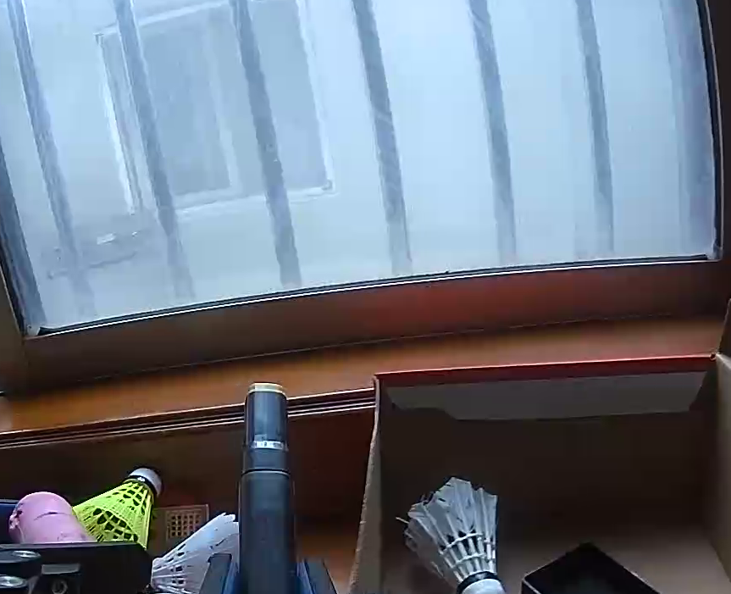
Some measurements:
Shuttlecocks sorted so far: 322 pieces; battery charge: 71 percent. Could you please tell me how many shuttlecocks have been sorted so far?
So far, 322 shuttlecocks have been sorted.
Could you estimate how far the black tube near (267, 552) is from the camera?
~13 centimetres.
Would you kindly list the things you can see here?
I can see a barred window, an open cardboard box, white and yellow shuttlecocks, a pink rounded object, a small black box and a black tube-shaped part.
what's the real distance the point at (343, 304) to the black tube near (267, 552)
~40 centimetres.
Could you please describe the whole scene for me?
The view looks toward a barred window in a wooden frame, with a pale wall and another window visible outside. Below it are an open cardboard box and some shuttlecocks, one of them inside the box. Dark parts of what looks like a gripper or its mount reach in from the bottom edge.
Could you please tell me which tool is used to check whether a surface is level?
A spirit level
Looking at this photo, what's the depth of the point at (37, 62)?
~58 centimetres.
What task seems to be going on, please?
Possibly putting shuttlecocks into a box
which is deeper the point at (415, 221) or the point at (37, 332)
The point at (415, 221).
